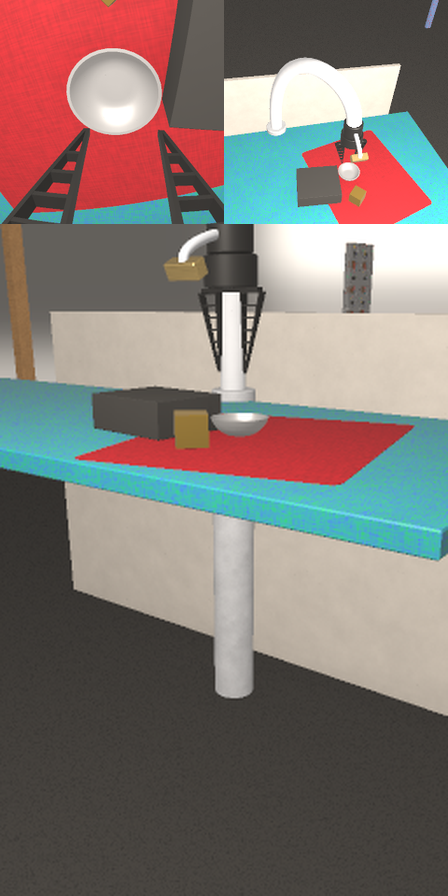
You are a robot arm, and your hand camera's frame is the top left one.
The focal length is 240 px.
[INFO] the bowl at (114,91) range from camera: 9 in
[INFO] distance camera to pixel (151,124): 10 in
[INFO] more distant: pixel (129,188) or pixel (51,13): Pixel (129,188)
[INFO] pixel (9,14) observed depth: 8 in
